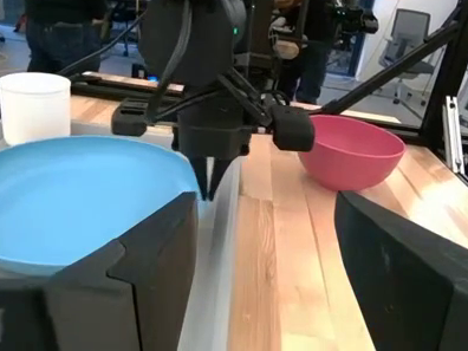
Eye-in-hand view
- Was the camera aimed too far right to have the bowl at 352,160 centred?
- no
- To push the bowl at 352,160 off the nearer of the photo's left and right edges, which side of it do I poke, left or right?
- left
